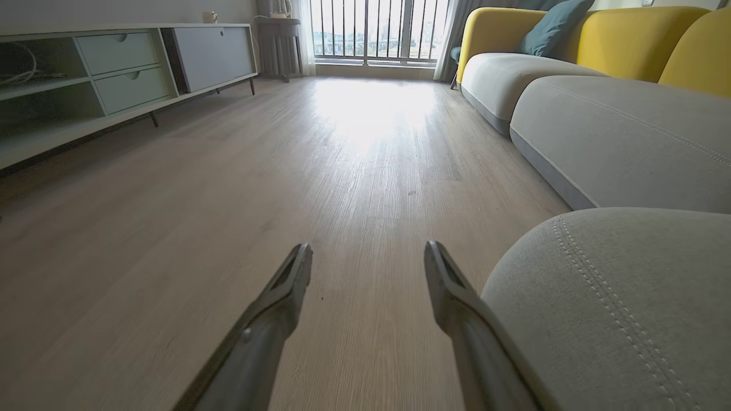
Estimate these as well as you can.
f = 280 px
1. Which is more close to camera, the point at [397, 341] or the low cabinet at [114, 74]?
That's the point at [397, 341].
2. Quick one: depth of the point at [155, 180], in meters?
1.049 m, roughly.
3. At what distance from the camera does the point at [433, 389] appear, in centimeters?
About 45.2 cm from the camera.
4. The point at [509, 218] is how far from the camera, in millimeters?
It's about 854 mm away.
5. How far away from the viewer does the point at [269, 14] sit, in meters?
Maybe 2.840 m.
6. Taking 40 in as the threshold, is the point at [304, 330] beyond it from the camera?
No.
